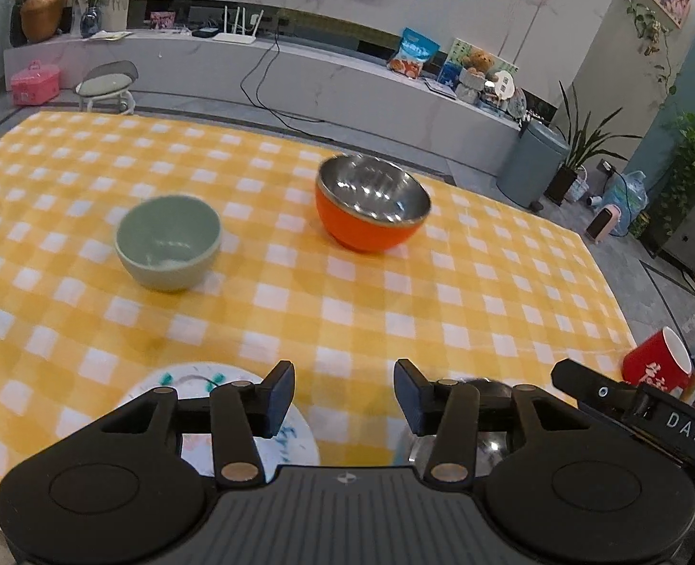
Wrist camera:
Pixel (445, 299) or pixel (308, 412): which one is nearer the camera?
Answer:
pixel (308, 412)
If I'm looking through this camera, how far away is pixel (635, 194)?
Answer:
~163.3 centimeters
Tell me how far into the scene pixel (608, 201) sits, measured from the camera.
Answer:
~179.9 centimeters
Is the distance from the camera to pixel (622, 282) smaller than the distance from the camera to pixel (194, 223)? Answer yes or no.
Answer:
no
